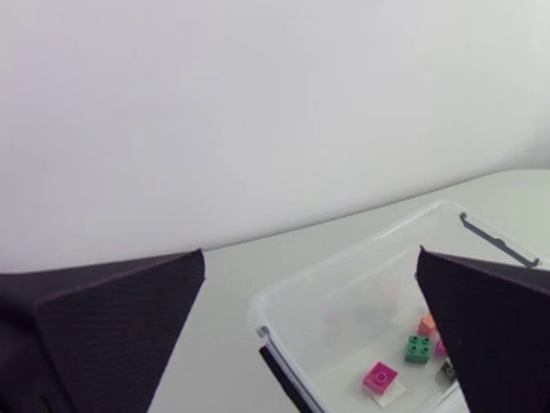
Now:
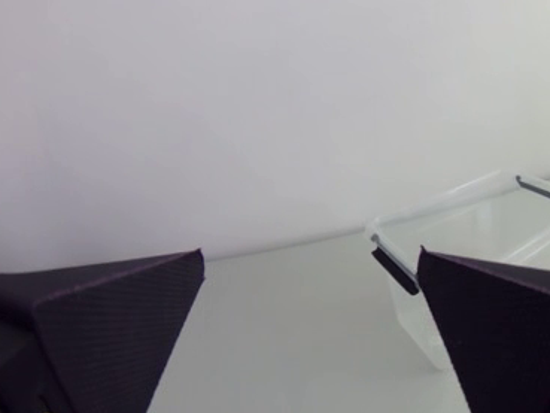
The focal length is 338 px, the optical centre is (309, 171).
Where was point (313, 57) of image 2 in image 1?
[188, 16]
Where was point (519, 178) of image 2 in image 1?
[464, 216]
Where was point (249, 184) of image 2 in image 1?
[102, 187]
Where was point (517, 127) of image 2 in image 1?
[447, 120]
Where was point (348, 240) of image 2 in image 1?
[229, 256]
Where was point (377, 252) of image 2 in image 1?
[268, 355]
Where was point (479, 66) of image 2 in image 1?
[413, 43]
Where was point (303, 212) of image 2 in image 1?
[172, 221]
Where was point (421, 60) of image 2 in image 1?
[339, 28]
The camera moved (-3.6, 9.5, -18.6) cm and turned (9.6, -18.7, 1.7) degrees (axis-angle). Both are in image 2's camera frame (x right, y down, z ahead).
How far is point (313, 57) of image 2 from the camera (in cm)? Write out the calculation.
Match in image 1: (188, 16)
Lens distortion: too large to triangulate
Estimated depth ~ 67.2 cm
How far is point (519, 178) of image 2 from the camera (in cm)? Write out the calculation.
Match in image 1: (464, 216)
Lens distortion: too large to triangulate
Estimated depth ~ 47.6 cm
